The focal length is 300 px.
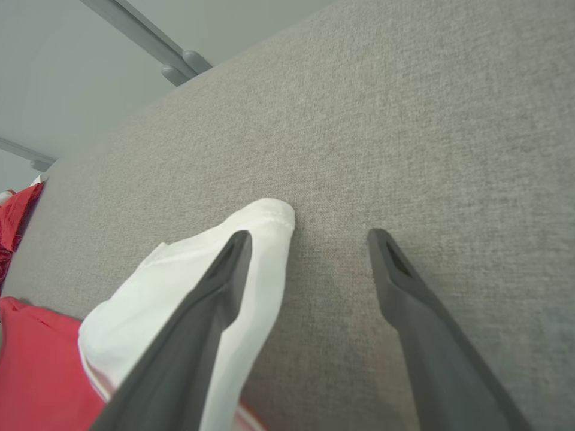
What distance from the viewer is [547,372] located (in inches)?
3.08

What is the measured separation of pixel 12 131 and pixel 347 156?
1293 mm

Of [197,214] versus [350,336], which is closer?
[350,336]

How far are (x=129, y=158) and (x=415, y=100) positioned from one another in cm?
26.3

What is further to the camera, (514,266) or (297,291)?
(297,291)

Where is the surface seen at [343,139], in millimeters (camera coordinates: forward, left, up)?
(145, -28, 38)

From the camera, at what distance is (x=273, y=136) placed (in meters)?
0.175

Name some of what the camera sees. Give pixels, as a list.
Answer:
- white sleeve (152,293)

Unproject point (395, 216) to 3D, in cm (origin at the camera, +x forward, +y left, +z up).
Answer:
(11.7, -4.3, 0.0)

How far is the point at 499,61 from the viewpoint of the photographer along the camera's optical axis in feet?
0.372

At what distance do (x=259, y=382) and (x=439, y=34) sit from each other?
17.9cm

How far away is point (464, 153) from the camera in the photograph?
109 mm

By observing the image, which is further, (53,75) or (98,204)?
(53,75)

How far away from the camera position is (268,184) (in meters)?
0.163

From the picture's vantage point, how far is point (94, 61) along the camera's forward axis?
0.644 metres

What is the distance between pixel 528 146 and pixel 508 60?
0.133 feet

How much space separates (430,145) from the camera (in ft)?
0.388

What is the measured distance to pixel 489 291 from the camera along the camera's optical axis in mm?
92
